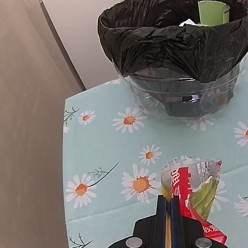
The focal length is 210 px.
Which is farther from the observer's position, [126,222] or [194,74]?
[126,222]

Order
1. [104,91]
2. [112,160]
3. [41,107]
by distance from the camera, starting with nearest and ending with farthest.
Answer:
[112,160]
[104,91]
[41,107]

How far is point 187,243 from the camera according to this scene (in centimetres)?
7.6

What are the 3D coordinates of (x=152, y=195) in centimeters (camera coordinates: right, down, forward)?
(4.1, 10.6, 29.4)

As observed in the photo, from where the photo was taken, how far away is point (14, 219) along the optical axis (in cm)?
43.4

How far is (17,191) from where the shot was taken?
0.49 metres

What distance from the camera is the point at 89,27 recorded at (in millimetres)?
1252

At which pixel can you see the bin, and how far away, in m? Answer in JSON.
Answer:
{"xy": [177, 32], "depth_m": 0.200}

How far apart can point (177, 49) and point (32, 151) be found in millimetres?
592

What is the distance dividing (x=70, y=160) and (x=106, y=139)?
80 mm

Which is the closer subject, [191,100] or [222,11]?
[191,100]

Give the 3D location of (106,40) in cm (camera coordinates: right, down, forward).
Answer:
(-2.7, -10.9, 26.0)

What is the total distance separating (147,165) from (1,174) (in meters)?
0.39

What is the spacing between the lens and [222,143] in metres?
0.31

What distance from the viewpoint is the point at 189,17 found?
1.300 feet

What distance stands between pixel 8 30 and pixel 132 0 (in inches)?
22.03

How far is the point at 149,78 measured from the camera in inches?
11.10

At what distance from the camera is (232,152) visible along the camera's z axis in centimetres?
29.3

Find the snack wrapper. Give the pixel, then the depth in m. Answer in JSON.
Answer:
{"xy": [191, 187], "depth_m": 0.128}
